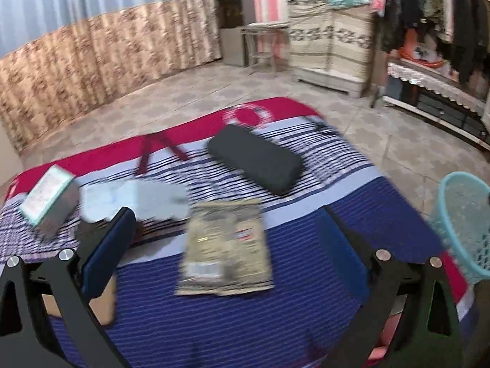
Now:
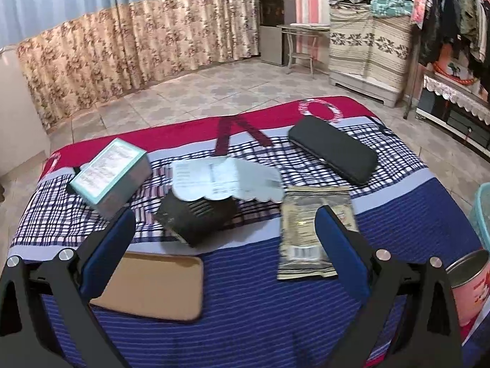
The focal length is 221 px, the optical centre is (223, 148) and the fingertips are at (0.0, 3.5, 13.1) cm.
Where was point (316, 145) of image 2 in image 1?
[231, 156]
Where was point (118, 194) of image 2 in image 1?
[54, 216]
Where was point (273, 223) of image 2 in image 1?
[180, 239]
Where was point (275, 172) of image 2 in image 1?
[182, 189]
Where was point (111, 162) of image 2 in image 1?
[48, 188]
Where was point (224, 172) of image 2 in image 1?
[124, 194]
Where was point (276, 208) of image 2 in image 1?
[184, 224]
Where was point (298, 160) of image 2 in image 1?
[216, 172]
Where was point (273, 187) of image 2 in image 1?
[178, 204]
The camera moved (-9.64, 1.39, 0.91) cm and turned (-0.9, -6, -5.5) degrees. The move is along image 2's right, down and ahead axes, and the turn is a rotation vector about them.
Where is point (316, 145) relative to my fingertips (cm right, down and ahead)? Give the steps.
Match in image 1: (231, 156)
Lens distortion: too large to triangulate
Estimated depth ≈ 32.6 cm
Right of the camera ≈ 14.5 cm
Down from the camera ≈ -0.4 cm
Offset = (right, down, depth) − fingertips = (14.5, -0.4, 32.6) − (0.0, 3.5, 13.1) = (14.5, -3.9, 19.5) cm
Between the fingers? no
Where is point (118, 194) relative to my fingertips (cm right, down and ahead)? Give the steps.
Match in image 1: (54, 216)
Lens distortion: too large to triangulate
Estimated depth ≈ 26.8 cm
Right of the camera ≈ -14.2 cm
Down from the camera ≈ 6.2 cm
Offset = (right, down, depth) − fingertips = (-14.2, 6.2, 26.8) − (0.0, 3.5, 13.1) = (-14.2, 2.7, 13.7) cm
Between the fingers? no
